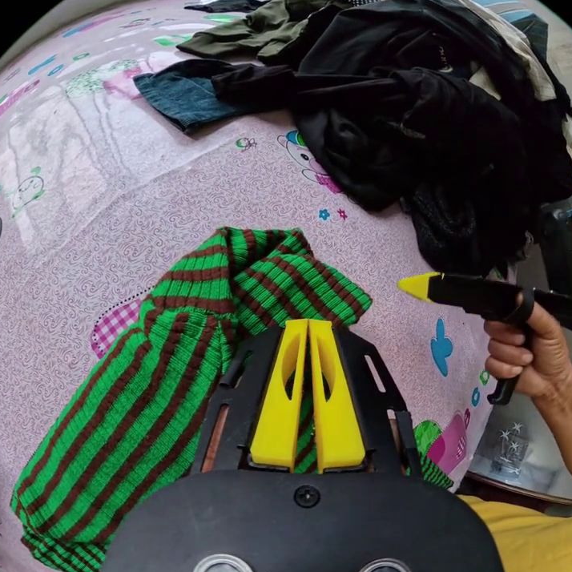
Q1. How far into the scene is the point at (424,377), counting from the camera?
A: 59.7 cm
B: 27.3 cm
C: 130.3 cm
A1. B: 27.3 cm

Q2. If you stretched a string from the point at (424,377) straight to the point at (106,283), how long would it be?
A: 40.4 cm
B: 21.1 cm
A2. A: 40.4 cm

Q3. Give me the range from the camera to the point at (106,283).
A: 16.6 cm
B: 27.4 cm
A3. A: 16.6 cm

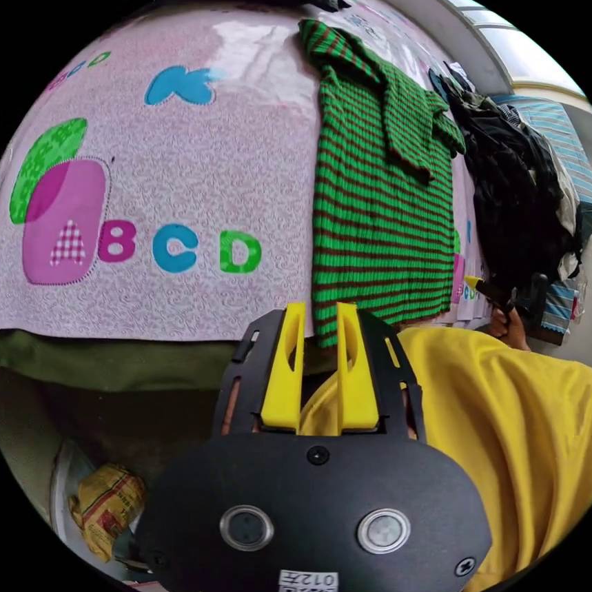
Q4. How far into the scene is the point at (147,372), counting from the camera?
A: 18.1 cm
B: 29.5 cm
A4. A: 18.1 cm

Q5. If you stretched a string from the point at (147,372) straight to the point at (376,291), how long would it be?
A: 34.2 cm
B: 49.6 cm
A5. A: 34.2 cm

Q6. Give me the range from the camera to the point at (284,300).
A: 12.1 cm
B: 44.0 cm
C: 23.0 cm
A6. C: 23.0 cm

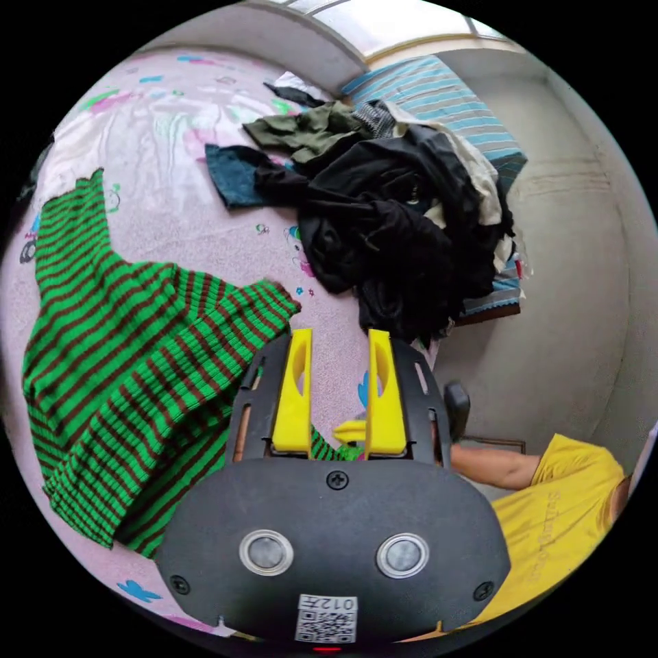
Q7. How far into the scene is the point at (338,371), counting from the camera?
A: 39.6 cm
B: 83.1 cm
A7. A: 39.6 cm

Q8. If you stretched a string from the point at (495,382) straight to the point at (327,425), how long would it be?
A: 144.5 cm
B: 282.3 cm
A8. B: 282.3 cm

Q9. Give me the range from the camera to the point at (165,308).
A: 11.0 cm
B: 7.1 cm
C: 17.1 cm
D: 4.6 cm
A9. C: 17.1 cm

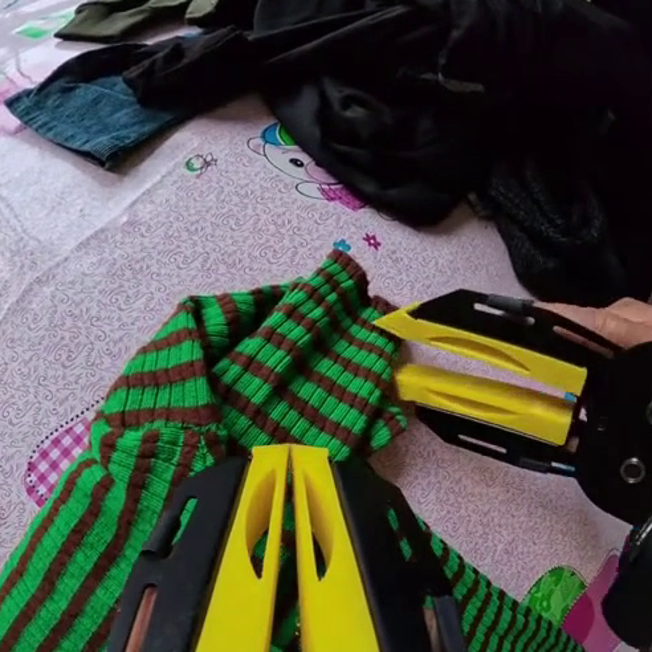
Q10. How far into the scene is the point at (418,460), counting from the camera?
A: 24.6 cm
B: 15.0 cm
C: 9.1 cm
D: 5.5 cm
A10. A: 24.6 cm

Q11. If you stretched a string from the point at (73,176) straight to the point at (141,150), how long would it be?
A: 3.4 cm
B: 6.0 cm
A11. B: 6.0 cm

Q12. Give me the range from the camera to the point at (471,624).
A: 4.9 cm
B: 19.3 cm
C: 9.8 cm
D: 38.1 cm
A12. B: 19.3 cm

